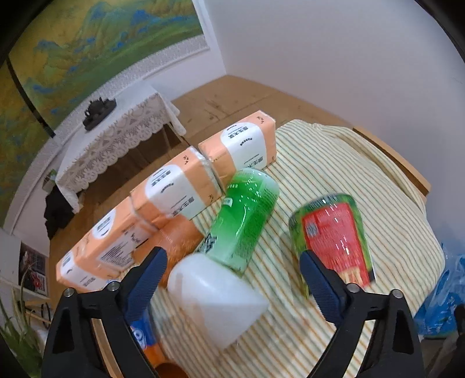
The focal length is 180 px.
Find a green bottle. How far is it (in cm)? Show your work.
Position in the image: (247, 205)
Endpoints: (220, 210), (262, 229)
Size in the image = √((262 − 220)² + (229 − 210)²) = 46 px
Real size ≈ 5.4 cm
Depth = focal length × real size / size in the image = 180 × 5.4 / 46 = 21.1 cm
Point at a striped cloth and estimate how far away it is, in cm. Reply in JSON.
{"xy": [318, 160], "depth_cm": 27.6}
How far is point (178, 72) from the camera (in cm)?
114.1
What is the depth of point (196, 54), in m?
1.10
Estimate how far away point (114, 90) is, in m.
0.95
